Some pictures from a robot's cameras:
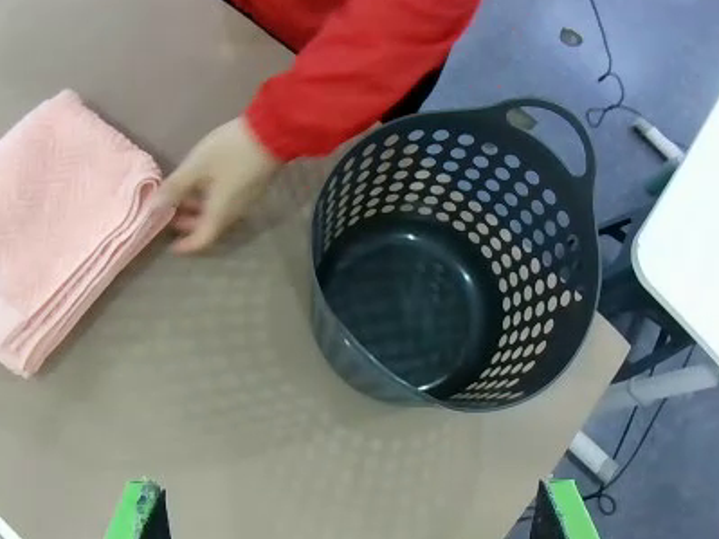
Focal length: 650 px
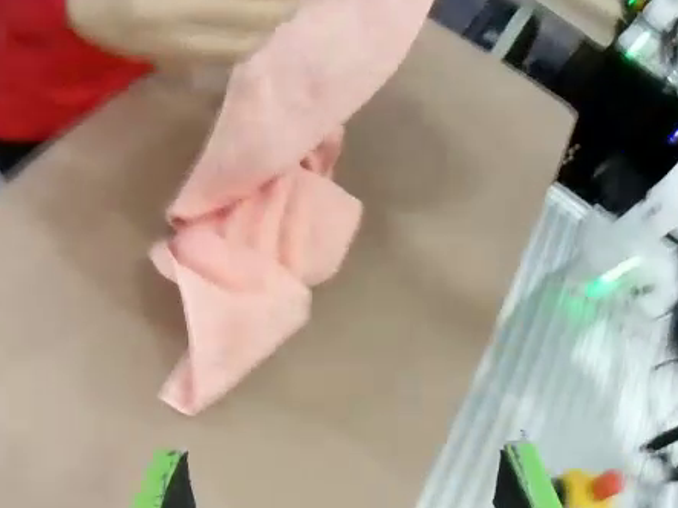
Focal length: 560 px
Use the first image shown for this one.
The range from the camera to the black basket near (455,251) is 71 centimeters.
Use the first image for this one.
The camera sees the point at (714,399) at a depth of 179 centimeters.
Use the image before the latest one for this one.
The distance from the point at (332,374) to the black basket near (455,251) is 19 centimeters.
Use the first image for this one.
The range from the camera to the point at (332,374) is 66 centimeters.
